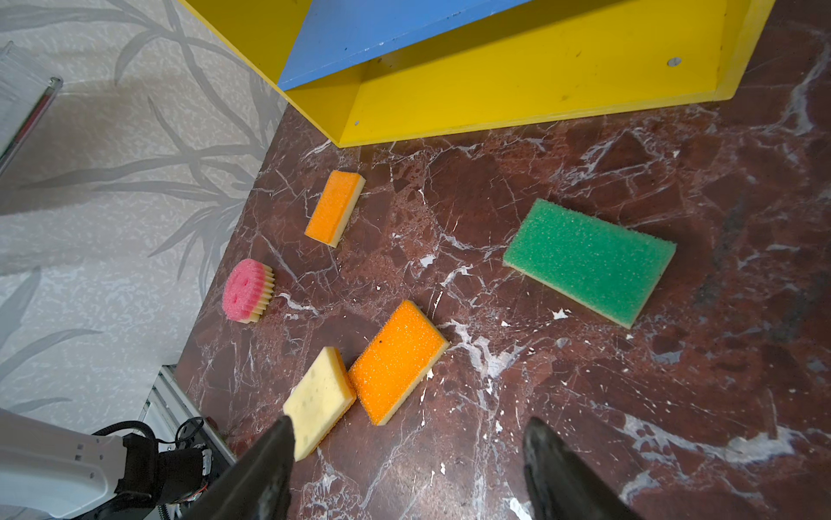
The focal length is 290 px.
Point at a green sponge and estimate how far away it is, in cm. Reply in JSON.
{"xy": [601, 262], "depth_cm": 24.5}
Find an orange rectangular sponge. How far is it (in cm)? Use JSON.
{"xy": [402, 352], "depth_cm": 32.3}
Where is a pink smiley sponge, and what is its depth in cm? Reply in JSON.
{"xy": [249, 286], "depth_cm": 50.4}
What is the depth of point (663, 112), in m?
0.274
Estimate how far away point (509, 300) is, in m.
0.298
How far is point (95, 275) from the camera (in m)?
0.568
